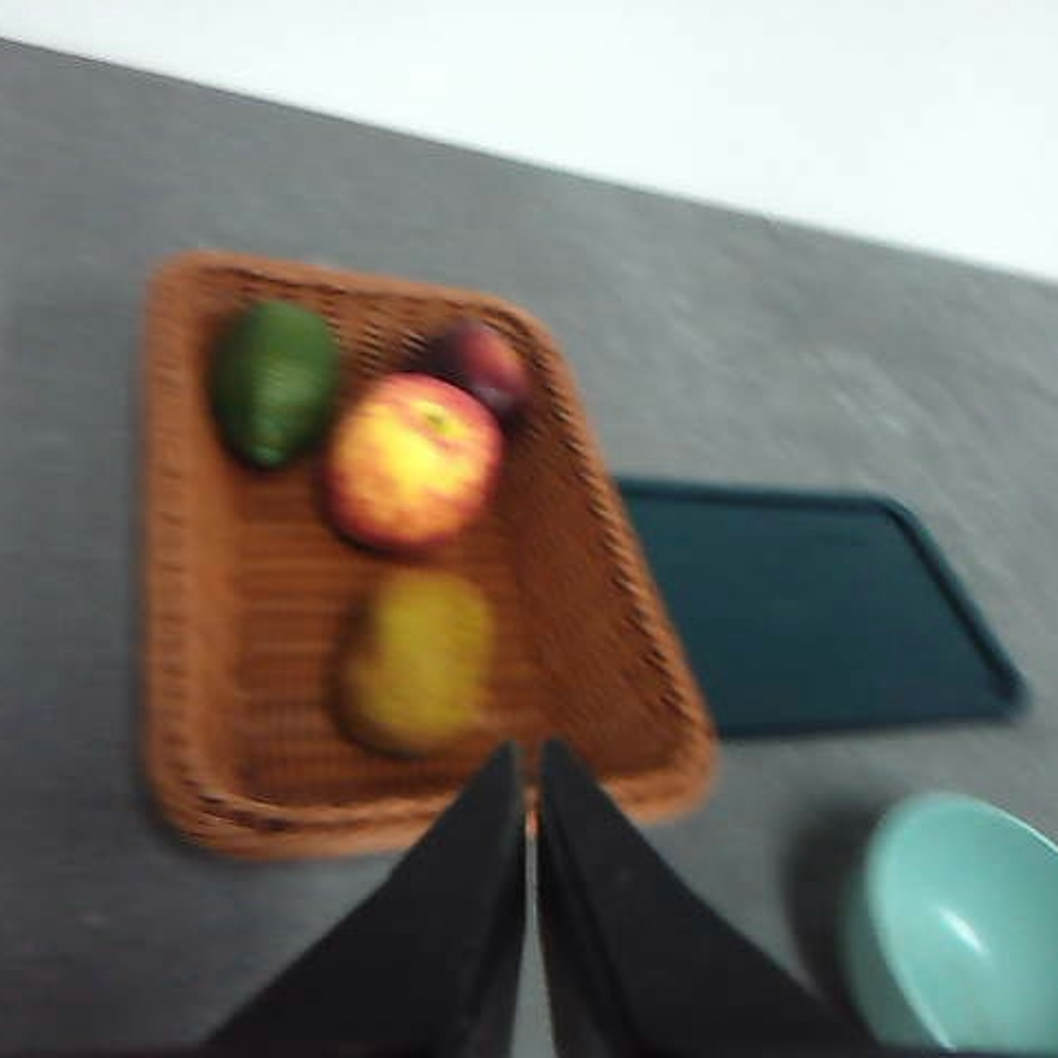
For someone facing the camera, would it be right to tell them the dark plum is on their left compared to the green fruit @ x=272, y=382?
=> yes
Horizontally in the camera view, the space between the green fruit @ x=272, y=382 and the dark plum lies on which side of the green fruit @ x=272, y=382, right or left?
=> right
